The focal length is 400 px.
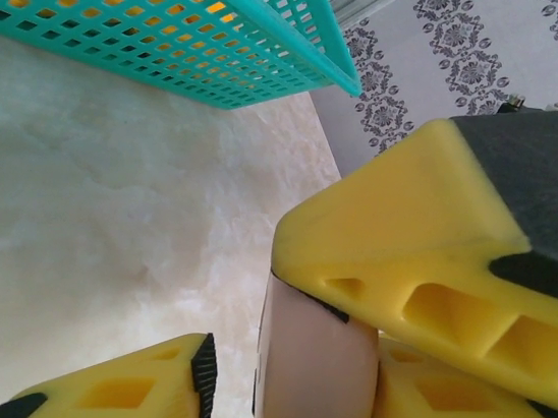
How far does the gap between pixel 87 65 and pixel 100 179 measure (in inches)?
2.74

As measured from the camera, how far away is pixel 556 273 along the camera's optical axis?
47 mm

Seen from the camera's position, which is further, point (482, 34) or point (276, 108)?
point (482, 34)

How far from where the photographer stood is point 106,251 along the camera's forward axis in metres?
0.187

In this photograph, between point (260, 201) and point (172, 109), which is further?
point (260, 201)

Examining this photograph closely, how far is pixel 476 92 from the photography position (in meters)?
0.546

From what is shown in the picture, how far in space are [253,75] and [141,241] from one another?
0.421 feet

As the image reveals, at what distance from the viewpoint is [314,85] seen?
0.945 feet

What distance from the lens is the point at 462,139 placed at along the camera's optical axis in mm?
65

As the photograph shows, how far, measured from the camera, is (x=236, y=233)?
28.4 centimetres

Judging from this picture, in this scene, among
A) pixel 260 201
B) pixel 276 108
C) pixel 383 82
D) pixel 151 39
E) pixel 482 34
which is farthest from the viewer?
pixel 383 82

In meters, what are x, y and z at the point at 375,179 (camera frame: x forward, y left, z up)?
(0.069, -0.017, 0.005)

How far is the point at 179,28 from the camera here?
19.1 cm

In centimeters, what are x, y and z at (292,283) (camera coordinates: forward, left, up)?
(6.8, -0.2, -1.3)

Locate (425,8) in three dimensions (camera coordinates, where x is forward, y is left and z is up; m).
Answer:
(0.574, -0.212, 0.291)

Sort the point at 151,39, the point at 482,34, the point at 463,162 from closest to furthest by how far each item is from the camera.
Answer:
the point at 463,162
the point at 151,39
the point at 482,34

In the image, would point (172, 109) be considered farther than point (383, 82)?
No

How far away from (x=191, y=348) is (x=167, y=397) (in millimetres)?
16

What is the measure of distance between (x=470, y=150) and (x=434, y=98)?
564mm

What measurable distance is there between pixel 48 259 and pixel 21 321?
27 millimetres

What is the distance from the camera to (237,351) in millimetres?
238

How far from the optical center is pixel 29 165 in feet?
0.556

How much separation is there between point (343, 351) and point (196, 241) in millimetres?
186
